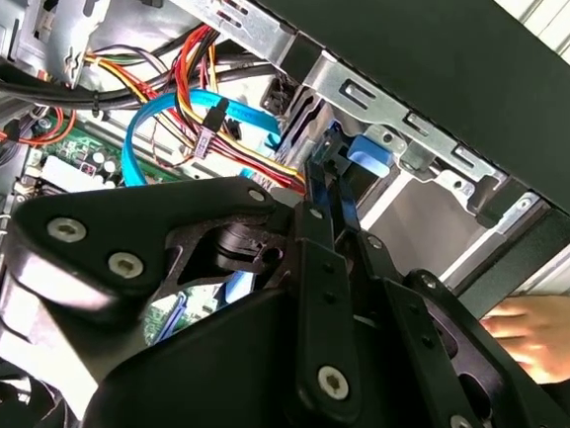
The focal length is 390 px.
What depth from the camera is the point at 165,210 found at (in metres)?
0.089

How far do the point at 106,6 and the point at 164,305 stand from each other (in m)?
0.260

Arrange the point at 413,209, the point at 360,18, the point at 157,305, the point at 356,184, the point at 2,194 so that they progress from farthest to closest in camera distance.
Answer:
the point at 157,305 → the point at 2,194 → the point at 413,209 → the point at 356,184 → the point at 360,18

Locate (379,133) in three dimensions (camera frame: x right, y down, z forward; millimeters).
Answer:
(34, -29, 141)

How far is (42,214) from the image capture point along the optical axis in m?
0.072

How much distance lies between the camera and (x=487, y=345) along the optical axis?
0.101 meters

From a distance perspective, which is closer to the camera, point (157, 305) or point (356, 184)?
point (356, 184)

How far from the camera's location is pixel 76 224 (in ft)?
0.240

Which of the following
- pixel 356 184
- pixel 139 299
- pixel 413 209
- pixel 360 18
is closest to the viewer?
pixel 139 299

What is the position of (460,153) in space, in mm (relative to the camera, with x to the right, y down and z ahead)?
(62, -21, 135)

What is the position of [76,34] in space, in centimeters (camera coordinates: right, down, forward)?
(-11.4, -9.8, 21.5)

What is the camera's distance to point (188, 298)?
371 mm

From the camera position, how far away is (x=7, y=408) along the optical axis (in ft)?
1.045

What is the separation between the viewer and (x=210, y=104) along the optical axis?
176mm

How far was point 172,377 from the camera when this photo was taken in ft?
0.200

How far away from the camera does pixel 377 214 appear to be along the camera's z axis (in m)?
0.164

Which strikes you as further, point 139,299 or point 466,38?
point 466,38

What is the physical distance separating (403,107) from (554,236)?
0.264 ft

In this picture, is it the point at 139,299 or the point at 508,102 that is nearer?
the point at 139,299

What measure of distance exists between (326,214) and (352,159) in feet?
0.105

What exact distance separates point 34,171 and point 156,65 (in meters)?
0.120

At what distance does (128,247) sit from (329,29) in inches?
3.21

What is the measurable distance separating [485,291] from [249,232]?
11.0 cm
